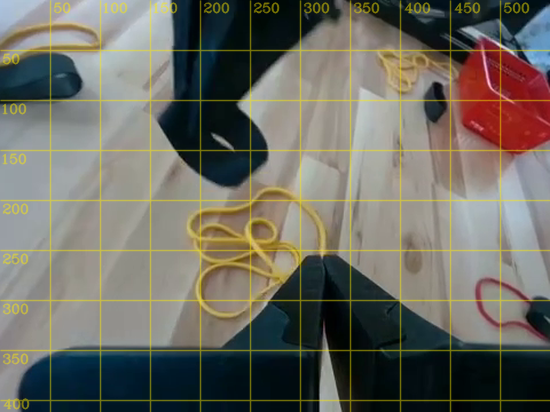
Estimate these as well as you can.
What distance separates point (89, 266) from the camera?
20.3 cm
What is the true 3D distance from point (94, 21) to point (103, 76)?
6.8 cm
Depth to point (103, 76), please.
28.3 cm
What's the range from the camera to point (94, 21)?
31.4 cm
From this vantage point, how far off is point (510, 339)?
28.1 cm
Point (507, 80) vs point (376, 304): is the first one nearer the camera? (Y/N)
N
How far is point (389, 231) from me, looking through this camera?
29.9 cm
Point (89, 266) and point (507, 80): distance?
57.6 cm
